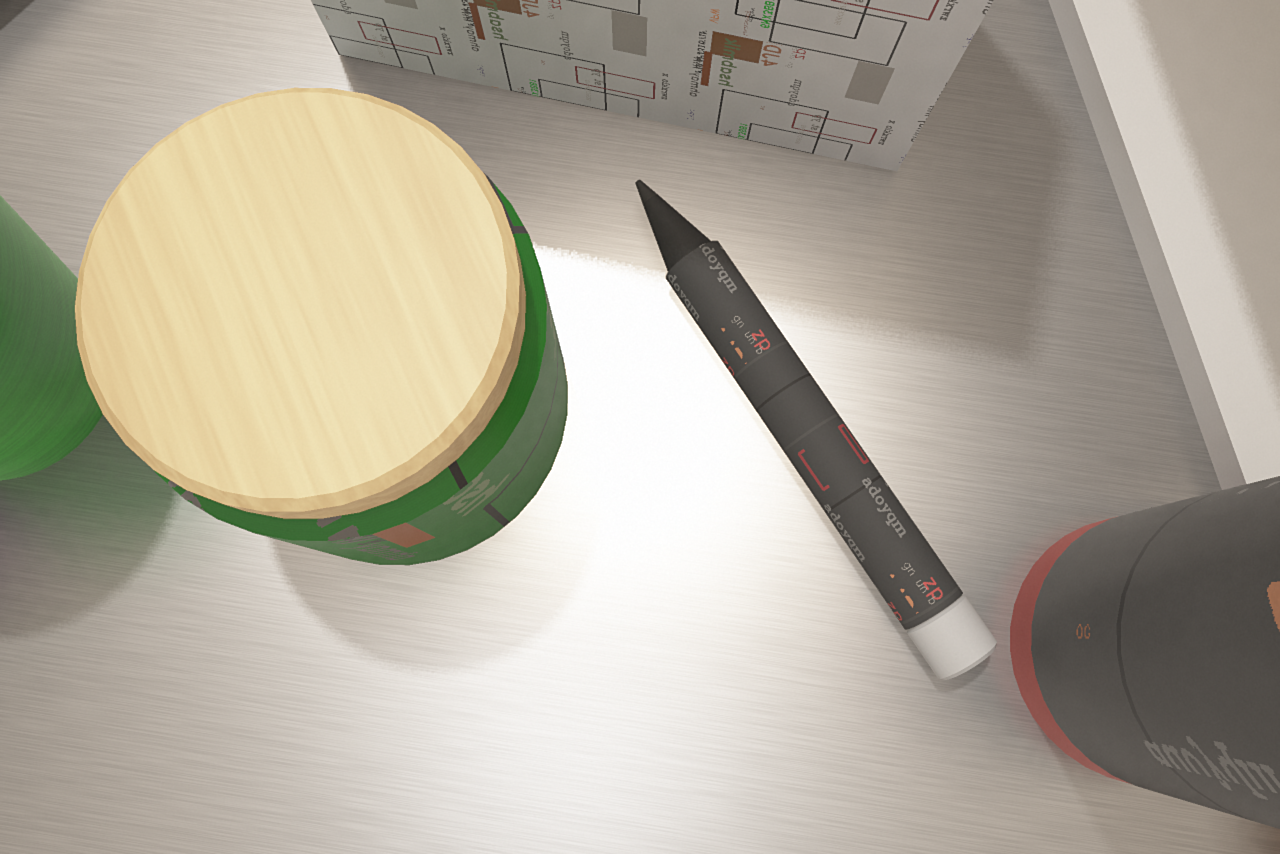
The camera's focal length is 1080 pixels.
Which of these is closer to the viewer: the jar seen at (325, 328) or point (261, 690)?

the jar seen at (325, 328)

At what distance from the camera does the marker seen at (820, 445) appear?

26.2 centimetres

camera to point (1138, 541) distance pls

21.8 centimetres

